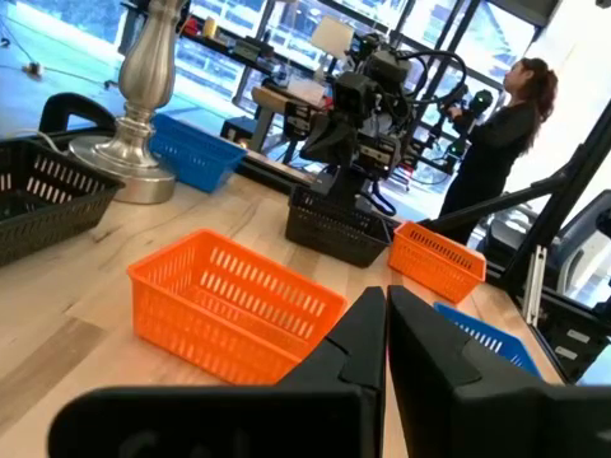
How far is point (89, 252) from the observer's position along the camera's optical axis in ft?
1.309

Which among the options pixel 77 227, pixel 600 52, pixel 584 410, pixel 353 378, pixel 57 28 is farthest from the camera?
pixel 57 28

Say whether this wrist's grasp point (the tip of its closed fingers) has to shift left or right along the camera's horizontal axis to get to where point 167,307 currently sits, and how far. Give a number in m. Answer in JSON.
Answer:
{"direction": "left", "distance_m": 0.117}

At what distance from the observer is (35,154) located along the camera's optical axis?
0.428 meters

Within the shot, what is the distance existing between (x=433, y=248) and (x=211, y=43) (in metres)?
3.946

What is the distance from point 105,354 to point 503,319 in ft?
1.867

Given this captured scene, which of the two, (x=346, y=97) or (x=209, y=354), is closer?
(x=209, y=354)

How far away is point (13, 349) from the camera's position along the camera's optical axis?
0.920 feet

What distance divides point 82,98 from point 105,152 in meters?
0.182

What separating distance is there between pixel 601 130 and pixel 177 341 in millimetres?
740

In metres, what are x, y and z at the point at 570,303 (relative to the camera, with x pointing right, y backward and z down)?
(0.535, -0.775, 0.150)

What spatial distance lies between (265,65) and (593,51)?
299.3 cm

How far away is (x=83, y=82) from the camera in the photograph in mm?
3805

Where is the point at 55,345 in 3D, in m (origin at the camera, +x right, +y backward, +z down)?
(-0.168, -0.293, 0.079)

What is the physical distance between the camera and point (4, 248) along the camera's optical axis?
1.074 feet

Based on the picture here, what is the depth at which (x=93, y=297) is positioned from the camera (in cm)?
34.7

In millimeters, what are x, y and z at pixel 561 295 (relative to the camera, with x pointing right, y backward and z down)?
(526, -792, 137)

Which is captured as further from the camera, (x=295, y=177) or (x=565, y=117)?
(x=565, y=117)

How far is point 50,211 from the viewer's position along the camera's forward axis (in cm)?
34.2

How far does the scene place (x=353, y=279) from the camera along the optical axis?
0.557 meters

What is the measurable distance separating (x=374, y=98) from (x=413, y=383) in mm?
541

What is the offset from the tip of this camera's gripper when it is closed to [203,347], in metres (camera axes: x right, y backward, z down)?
(-0.094, -0.198, 0.066)

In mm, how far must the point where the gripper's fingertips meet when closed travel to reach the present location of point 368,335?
34

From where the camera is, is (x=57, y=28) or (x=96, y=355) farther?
(x=57, y=28)

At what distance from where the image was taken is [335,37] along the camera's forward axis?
275.9 cm

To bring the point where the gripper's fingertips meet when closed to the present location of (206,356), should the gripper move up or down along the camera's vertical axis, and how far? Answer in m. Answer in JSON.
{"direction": "down", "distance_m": 0.073}

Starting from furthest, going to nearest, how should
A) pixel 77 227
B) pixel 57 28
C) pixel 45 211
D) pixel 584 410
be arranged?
pixel 57 28 → pixel 77 227 → pixel 45 211 → pixel 584 410
